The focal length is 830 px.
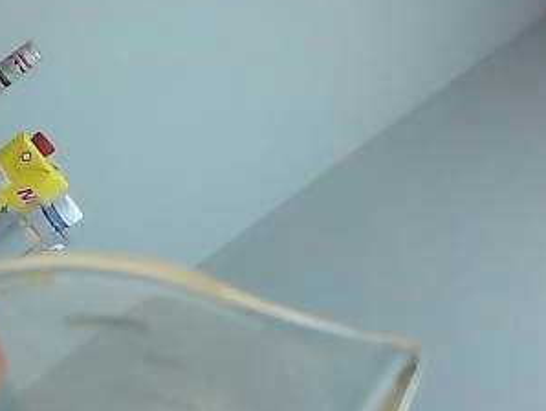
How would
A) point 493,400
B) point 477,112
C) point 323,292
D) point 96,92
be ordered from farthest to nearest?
point 477,112 > point 323,292 > point 96,92 > point 493,400

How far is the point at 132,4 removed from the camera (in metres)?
1.929

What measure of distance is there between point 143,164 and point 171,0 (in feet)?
1.402

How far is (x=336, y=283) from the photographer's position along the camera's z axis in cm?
220.1

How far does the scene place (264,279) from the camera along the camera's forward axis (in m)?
2.309

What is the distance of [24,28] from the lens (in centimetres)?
184.0

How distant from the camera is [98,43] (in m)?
1.935

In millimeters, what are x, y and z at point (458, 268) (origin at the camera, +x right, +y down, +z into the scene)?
(446, 155, 2085)

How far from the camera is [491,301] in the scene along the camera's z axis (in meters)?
1.984

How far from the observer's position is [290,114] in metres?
2.300

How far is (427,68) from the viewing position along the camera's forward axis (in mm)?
2435

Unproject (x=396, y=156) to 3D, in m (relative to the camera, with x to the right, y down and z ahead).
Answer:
(0.341, -0.133, 2.410)

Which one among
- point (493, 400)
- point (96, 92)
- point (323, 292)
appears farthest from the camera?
point (323, 292)

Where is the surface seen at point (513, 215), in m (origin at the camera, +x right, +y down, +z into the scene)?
(0.579, 0.028, 2.125)

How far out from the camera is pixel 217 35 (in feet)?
6.803

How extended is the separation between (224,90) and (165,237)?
452 millimetres

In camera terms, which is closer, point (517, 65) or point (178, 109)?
point (178, 109)

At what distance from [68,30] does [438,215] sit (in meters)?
1.037

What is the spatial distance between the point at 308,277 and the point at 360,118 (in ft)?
1.607

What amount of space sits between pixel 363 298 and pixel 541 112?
26.94 inches

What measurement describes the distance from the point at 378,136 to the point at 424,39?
0.293 meters

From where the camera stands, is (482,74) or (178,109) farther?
(482,74)
